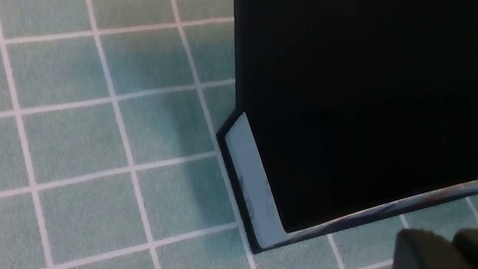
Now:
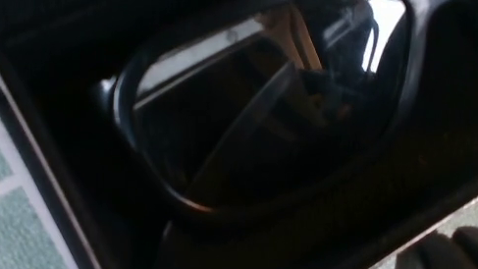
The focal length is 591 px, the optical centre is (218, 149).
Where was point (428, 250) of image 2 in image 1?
on the gripper
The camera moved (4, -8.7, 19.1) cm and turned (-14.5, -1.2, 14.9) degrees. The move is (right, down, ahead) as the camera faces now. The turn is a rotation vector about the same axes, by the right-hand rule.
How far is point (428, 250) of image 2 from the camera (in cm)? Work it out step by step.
In image 1: it moves with the camera, so can't triangulate
Depth by eye ≈ 10.1 cm
